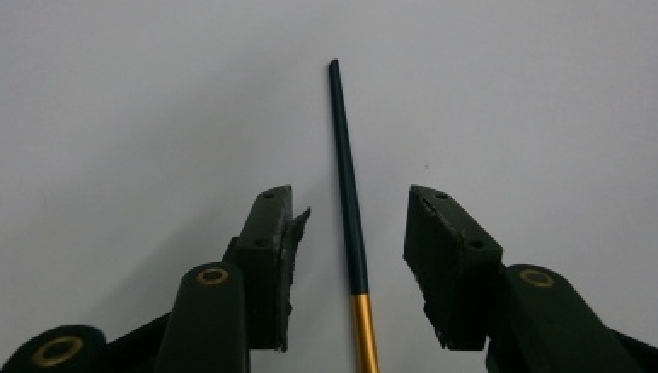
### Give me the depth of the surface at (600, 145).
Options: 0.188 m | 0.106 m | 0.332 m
0.188 m

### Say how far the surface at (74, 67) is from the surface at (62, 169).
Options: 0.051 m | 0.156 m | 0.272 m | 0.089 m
0.051 m

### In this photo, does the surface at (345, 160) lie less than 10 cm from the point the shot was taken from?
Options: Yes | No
No

